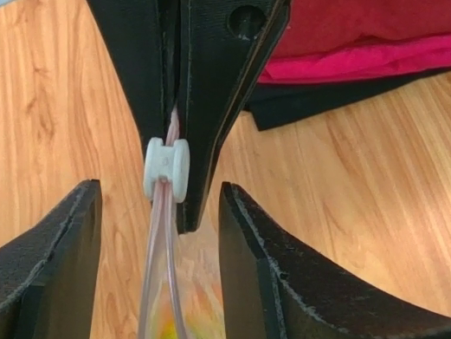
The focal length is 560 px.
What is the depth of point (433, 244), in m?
0.386
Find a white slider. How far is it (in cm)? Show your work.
Location: (168, 159)
Edges: (145, 167), (188, 171)
Apparent size = √((188 − 145)² + (171 − 167)²) = 43 px
Actual size ≈ 1.1 cm
Depth = focal length × actual size / apparent size = 560 × 1.1 / 43 = 14.3 cm
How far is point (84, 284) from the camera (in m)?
0.116
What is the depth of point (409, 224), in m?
0.397
